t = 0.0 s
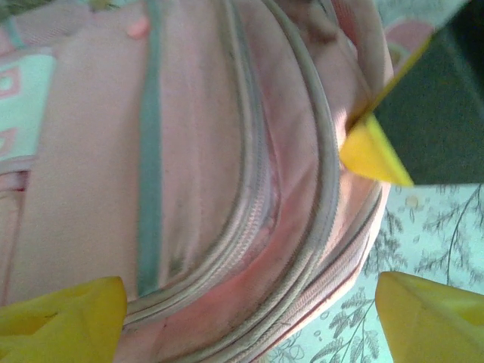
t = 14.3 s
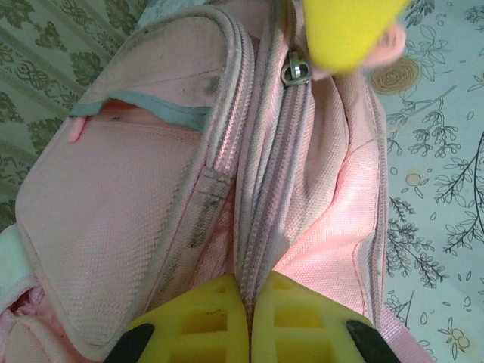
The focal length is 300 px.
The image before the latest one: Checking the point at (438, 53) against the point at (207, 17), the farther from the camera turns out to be the point at (207, 17).
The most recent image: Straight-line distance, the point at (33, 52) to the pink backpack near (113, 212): 45.9 centimetres.
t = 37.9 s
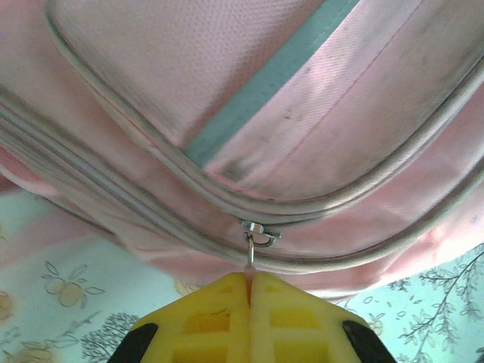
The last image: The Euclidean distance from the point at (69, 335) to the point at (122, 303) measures 3.1 centimetres.
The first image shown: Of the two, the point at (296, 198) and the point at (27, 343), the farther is the point at (296, 198).
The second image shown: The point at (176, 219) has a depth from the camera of 8.8 centimetres.
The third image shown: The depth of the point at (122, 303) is 16.7 centimetres.
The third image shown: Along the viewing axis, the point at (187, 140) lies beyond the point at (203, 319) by 2.7 centimetres.
